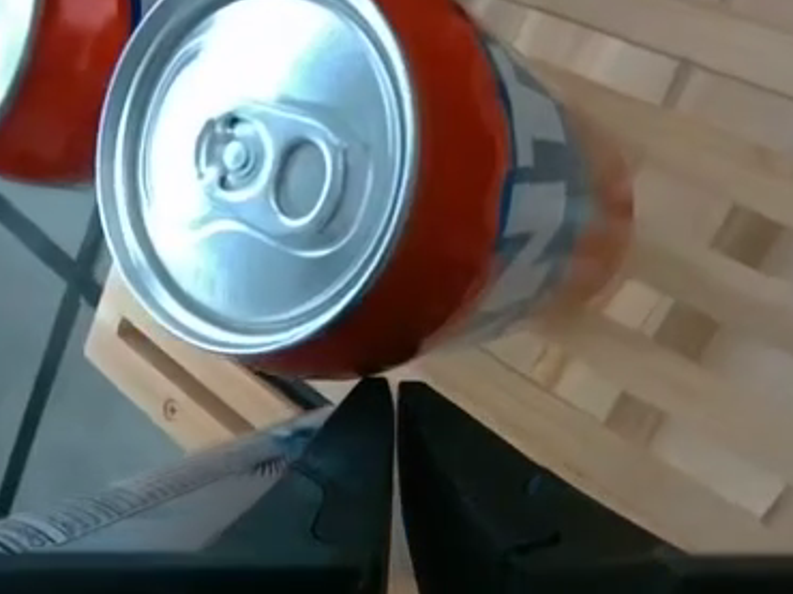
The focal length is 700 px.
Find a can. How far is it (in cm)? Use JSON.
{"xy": [369, 202], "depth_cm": 8.3}
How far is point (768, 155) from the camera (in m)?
0.161
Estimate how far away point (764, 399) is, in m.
0.164
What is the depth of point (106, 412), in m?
1.802
